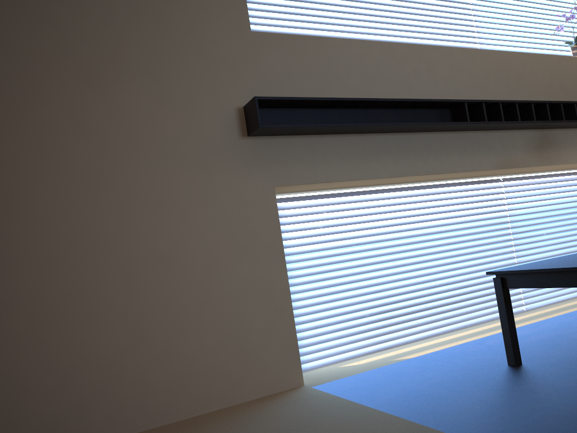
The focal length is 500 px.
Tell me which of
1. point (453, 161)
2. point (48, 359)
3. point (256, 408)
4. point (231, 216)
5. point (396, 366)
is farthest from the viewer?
point (453, 161)

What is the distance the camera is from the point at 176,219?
3.20 meters

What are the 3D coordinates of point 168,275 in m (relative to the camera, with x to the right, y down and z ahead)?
(-0.75, 0.29, 3.13)

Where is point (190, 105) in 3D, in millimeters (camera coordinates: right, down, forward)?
(-655, -825, 3327)

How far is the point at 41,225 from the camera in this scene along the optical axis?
2848 millimetres

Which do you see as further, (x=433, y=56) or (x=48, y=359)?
(x=433, y=56)

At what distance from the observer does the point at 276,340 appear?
3.40m

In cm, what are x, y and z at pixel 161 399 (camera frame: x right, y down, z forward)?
(-77, 103, 303)

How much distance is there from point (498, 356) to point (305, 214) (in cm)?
174

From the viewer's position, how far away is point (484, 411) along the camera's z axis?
8.02 ft

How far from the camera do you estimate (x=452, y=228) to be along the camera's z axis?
4720 mm

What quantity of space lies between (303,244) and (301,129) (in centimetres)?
94

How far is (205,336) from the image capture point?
319 centimetres

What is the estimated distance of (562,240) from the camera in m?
5.41

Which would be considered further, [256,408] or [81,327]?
[256,408]

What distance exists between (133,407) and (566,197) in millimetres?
4919

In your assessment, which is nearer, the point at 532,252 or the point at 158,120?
the point at 158,120

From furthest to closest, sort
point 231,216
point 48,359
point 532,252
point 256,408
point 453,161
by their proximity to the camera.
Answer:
point 532,252, point 453,161, point 231,216, point 256,408, point 48,359

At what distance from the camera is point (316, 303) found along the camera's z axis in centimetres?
397

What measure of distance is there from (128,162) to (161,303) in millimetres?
896

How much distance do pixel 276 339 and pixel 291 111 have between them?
1.63 meters

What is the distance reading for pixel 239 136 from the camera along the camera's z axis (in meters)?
3.46

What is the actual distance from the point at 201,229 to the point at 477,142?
8.84ft
